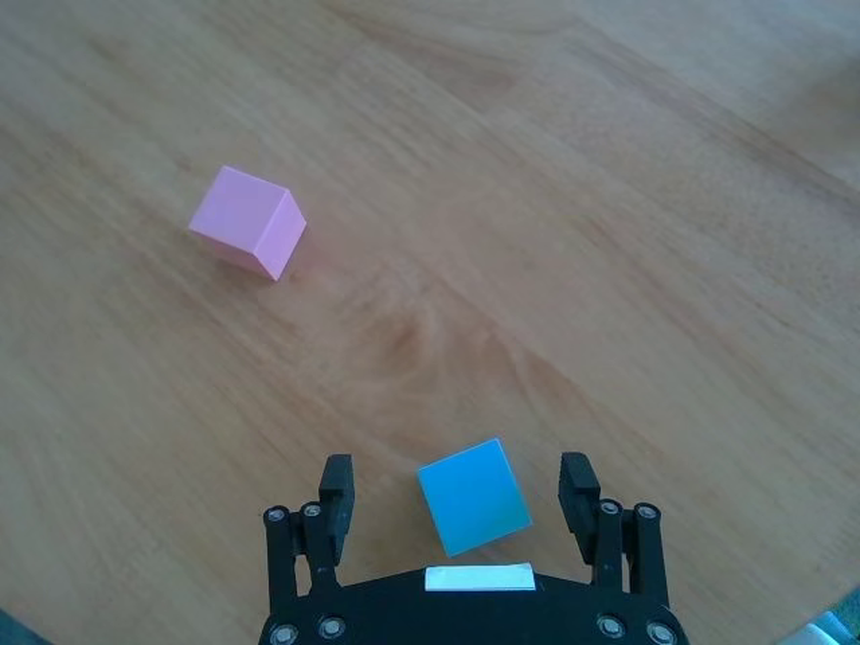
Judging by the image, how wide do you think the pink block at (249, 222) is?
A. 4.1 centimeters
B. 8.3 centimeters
A
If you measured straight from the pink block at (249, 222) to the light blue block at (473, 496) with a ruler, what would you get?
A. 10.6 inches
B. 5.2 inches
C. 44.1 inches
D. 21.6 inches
B
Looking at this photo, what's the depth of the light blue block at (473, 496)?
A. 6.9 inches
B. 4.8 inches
A
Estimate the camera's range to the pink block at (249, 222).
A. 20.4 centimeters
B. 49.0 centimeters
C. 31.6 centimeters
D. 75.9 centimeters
A
